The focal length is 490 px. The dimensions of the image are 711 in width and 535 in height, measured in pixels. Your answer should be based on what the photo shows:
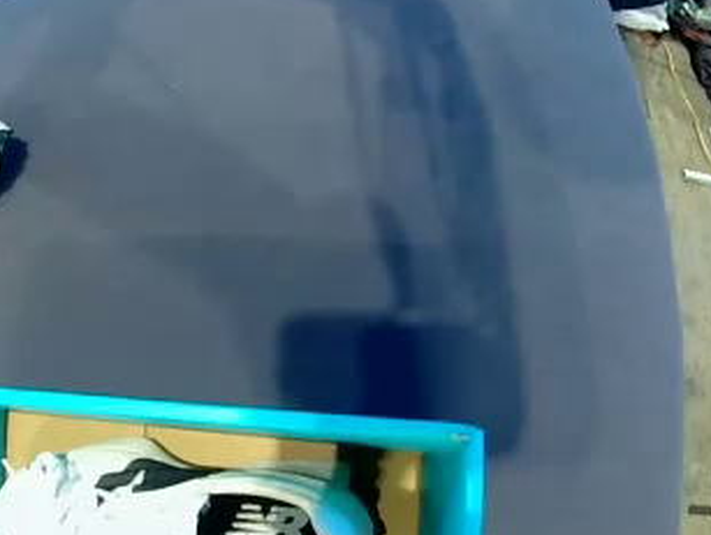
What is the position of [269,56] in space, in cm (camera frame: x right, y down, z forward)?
(-8.6, -22.1, 46.7)

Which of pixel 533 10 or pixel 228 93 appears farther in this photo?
pixel 533 10

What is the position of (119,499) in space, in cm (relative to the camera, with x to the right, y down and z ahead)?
(-14.2, 12.9, 24.1)

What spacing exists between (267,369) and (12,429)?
0.240 metres

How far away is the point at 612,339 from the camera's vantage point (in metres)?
0.369

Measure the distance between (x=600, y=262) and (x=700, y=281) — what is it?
1.169 meters

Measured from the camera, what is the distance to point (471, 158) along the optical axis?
1.393 ft

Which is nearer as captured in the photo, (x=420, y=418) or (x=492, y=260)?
(x=420, y=418)

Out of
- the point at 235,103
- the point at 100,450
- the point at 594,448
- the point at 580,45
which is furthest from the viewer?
the point at 580,45

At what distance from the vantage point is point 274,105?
1.454ft

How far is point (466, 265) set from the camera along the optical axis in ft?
1.274

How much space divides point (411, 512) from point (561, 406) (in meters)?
0.145

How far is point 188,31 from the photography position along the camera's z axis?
487 millimetres

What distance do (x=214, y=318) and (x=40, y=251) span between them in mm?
198

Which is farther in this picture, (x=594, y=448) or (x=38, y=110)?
(x=38, y=110)

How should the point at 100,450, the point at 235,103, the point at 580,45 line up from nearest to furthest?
the point at 100,450 → the point at 235,103 → the point at 580,45

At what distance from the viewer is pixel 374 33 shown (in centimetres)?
48.0

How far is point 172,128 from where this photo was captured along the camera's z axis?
43.7cm

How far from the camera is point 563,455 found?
1.101 ft

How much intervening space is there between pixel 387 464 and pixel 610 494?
18.7cm

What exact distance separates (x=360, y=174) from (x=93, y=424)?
0.300 metres

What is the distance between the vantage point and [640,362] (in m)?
0.363

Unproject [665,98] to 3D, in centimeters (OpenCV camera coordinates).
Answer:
(109.9, -69.5, 146.9)
